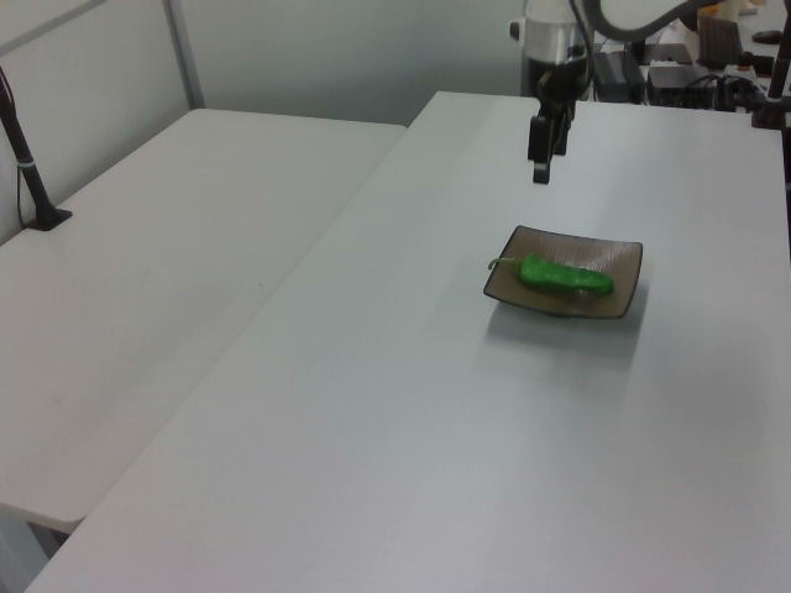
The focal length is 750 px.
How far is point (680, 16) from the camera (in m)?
0.81
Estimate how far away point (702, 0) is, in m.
0.79
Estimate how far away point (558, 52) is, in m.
0.94
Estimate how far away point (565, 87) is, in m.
0.97
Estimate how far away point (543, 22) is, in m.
0.93
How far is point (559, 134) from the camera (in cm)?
101.4
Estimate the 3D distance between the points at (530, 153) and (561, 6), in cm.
18.6
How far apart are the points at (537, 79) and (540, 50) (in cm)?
4.3
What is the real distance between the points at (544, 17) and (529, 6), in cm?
3.2
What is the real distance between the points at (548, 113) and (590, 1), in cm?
18.9
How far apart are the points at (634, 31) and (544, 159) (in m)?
0.22
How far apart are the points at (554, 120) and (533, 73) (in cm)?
6.7
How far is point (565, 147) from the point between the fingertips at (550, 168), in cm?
4.7
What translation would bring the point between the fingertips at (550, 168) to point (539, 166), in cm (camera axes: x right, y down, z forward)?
-2.7, 0.6, -5.6
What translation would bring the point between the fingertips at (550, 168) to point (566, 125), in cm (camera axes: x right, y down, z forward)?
2.1, -6.0, -1.1
